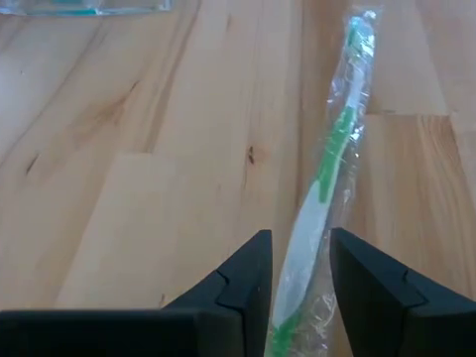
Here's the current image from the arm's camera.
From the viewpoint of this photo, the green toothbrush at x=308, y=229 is 13.9 cm away.
